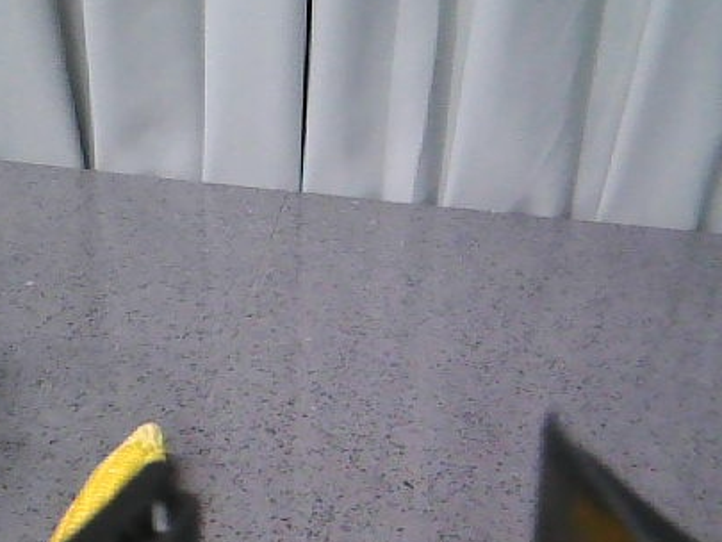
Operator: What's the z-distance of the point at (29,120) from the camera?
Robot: ~78.7cm.
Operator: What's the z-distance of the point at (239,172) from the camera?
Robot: ~80.1cm.
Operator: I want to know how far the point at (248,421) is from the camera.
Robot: ~52.1cm.
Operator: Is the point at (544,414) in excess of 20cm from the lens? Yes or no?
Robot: Yes.
